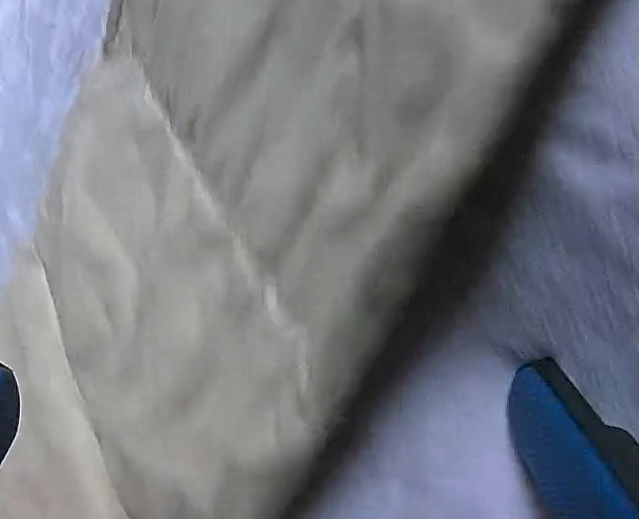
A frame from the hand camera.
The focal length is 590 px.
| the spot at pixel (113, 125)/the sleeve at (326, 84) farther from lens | the spot at pixel (113, 125) |
